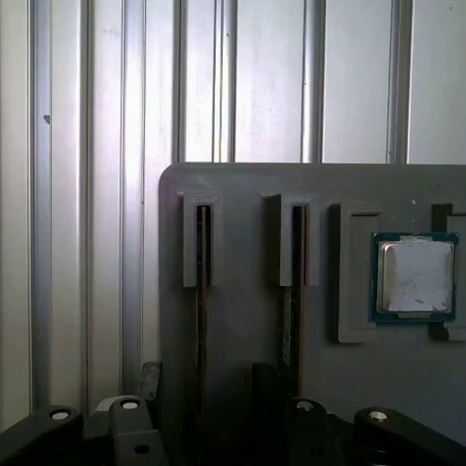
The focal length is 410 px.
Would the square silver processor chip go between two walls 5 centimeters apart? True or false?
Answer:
True
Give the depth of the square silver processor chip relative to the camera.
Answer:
About 16.2 centimeters
